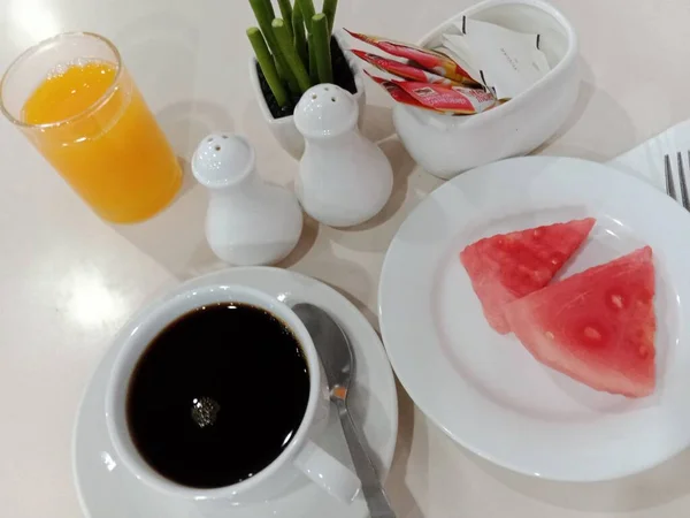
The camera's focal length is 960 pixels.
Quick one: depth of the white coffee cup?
40.5 centimetres
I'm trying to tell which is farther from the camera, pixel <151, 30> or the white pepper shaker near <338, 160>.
pixel <151, 30>
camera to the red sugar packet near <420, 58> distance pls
49.3 centimetres
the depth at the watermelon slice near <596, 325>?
45.7 centimetres
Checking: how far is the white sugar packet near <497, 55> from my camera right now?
49.6 centimetres
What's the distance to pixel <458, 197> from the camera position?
50.2 centimetres
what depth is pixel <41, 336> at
52.0 centimetres
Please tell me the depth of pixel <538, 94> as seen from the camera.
48.0 centimetres
